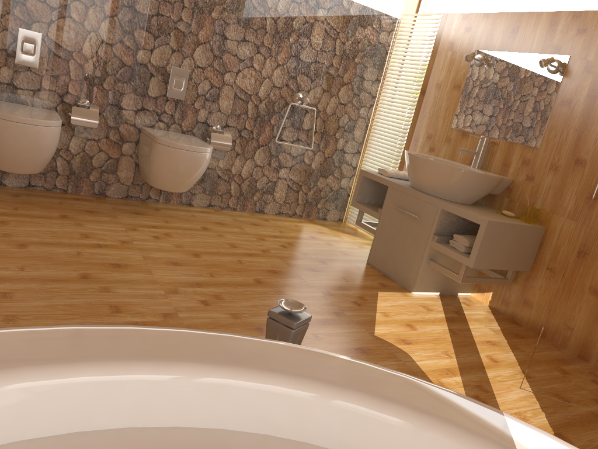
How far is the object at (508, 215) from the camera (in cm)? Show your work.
Endpoints: (495, 211), (519, 217)
Real size ≈ 14.2 cm
Size in the image = sqrt((519 - 495)^2 + (217 - 211)^2) = 25 px
Focal length ≈ 520 px
Depth = focal length * real size / size in the image = 520 * 14.2 / 25 = 295.4 cm
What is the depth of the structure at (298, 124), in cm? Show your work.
Endpoints: (300, 92), (289, 145)
Real size ≈ 40.0 cm
Size in the image = sqrt((300 - 289)^2 + (145 - 92)^2) = 54 px
Depth = focal length * real size / size in the image = 520 * 40.0 / 54 = 385.2 cm
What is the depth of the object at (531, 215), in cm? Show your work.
Endpoints: (532, 206), (527, 223)
Real size ≈ 9.8 cm
Size in the image = sqrt((532 - 527)^2 + (223 - 206)^2) = 18 px
Depth = focal length * real size / size in the image = 520 * 9.8 / 18 = 283.1 cm
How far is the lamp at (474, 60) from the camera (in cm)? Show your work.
Endpoints: (465, 59), (485, 59)
Real size ≈ 12.9 cm
Size in the image = 485 - 465 = 20 px
Depth = focal length * real size / size in the image = 520 * 12.9 / 20 = 335.4 cm
